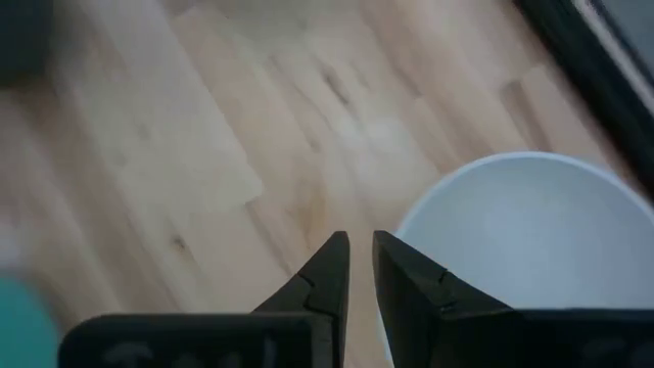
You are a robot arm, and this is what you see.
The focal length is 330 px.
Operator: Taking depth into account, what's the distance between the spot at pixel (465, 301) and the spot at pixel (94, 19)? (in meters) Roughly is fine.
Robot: 0.31
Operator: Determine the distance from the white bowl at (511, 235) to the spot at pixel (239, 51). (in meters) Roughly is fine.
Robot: 0.23
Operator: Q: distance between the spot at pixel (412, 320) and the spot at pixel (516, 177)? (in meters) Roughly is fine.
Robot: 0.15
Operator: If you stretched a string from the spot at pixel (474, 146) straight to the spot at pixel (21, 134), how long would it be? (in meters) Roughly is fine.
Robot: 0.33
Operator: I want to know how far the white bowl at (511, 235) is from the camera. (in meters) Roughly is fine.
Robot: 0.20
